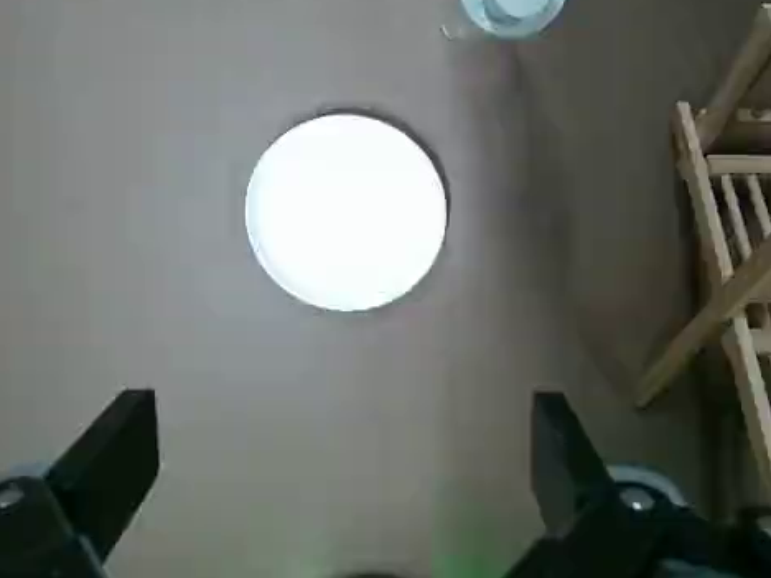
The distance separating the pale plate seen at (350,209) from the fingertips is 45.0 centimetres.
